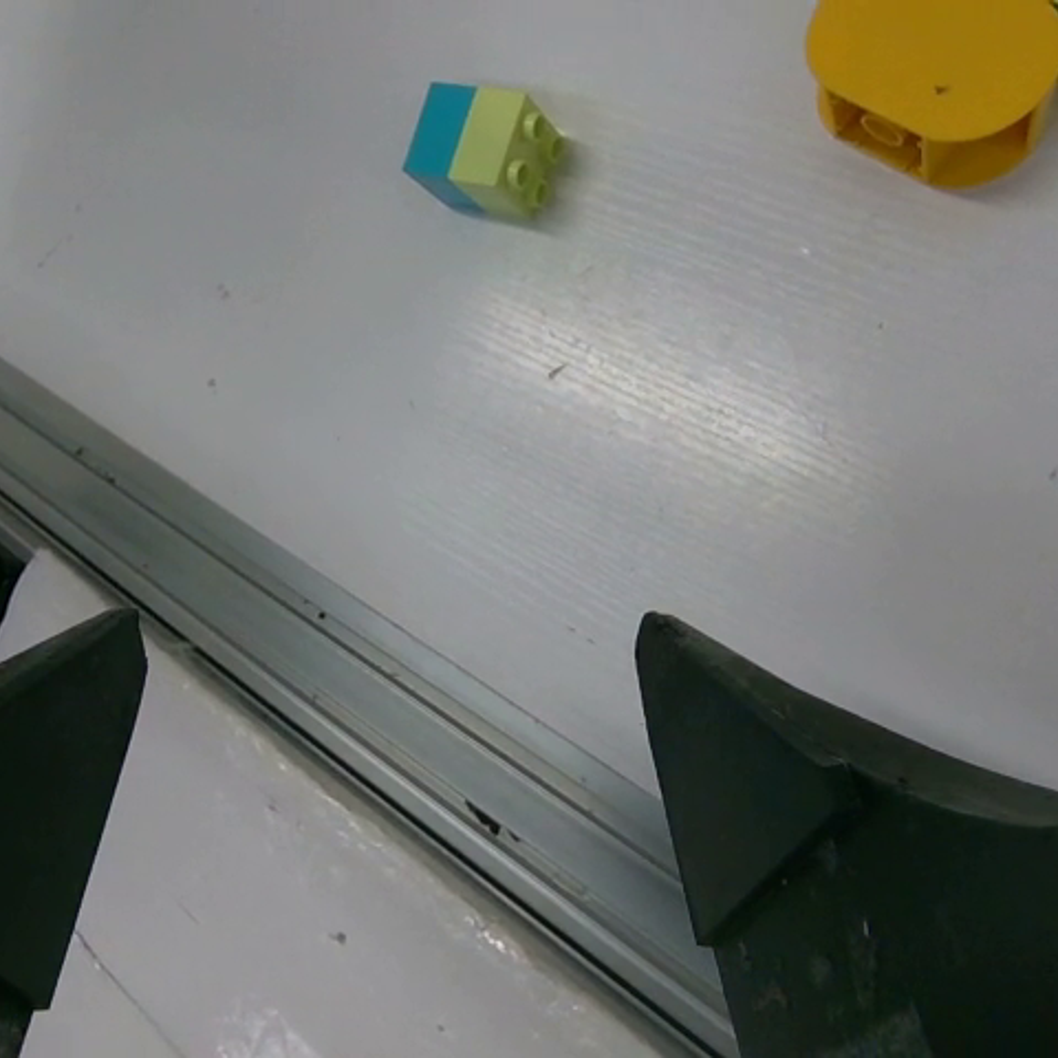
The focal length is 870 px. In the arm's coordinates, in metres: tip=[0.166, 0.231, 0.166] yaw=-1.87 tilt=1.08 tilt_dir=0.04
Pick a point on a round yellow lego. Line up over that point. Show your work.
Round yellow lego: pixel (931, 76)
Spot straight below the gripper: (654, 626)
Error right in the picture ~ 0.085 m
Error up in the picture ~ 0.140 m
Picture right, in the arm's axes = (cos(yaw), sin(yaw)) = (cos(-1.87), sin(-1.87)) = (-0.295, -0.956)
Picture up, in the arm's axes = (-sin(yaw), cos(yaw)) = (0.956, -0.295)
Move = error right * picture right + error up * picture up = 0.085 * (-0.295, -0.956) + 0.140 * (0.956, -0.295) = (0.109, -0.123) m
Goal = tip + move = (0.166, 0.231) + (0.109, -0.123) = (0.275, 0.108) m
Distance to move = sqrt(0.109**2 + (-0.123)**2) = 0.164 m
Lined up to begin with (within 0.02 m)? 0.164 >= 0.02, so no
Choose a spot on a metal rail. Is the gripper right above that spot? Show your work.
Metal rail: pixel (360, 664)
Spot straight below the gripper: (654, 626)
Error right in the picture ~ -0.116 m
Error up in the picture ~ -0.015 m
Picture right, in the arm's axes = (cos(yaw), sin(yaw)) = (cos(-1.87), sin(-1.87)) = (-0.295, -0.956)
Picture up, in the arm's axes = (-sin(yaw), cos(yaw)) = (0.956, -0.295)
Move = error right * picture right + error up * picture up = -0.116 * (-0.295, -0.956) + (-0.015) * (0.956, -0.295) = (0.020, 0.115) m
Goal = tip + move = (0.166, 0.231) + (0.020, 0.115) = (0.186, 0.346) m
Distance to move = sqrt(0.020**2 + 0.115**2) = 0.117 m
Lined up (within 0.02 m)? 0.117 >= 0.02, so no
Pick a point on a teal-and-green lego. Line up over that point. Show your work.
Teal-and-green lego: pixel (483, 150)
Spot straight below the gripper: (654, 626)
Error right in the picture ~ -0.042 m
Error up in the picture ~ 0.156 m
Picture right, in the arm's axes = (cos(yaw), sin(yaw)) = (cos(-1.87), sin(-1.87)) = (-0.295, -0.956)
Picture up, in the arm's axes = (-sin(yaw), cos(yaw)) = (0.956, -0.295)
Move = error right * picture right + error up * picture up = -0.042 * (-0.295, -0.956) + 0.156 * (0.956, -0.295) = (0.162, -0.006) m
Goal = tip + move = (0.166, 0.231) + (0.162, -0.006) = (0.328, 0.225) m
Distance to move = sqrt(0.162**2 + (-0.006)**2) = 0.162 m
Lined up to begin with (within 0.02 m)? 0.162 >= 0.02, so no
